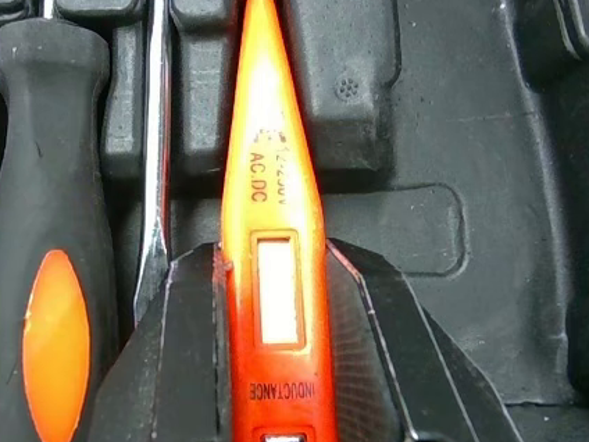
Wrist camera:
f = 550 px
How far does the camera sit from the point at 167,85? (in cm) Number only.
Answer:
10.7
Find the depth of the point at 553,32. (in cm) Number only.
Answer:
11.2
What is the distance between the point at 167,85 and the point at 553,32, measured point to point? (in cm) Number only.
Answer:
7.8
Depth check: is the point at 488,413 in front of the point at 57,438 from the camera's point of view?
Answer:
Yes
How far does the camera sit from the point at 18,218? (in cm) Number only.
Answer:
9.5
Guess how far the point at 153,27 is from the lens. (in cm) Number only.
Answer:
10.8
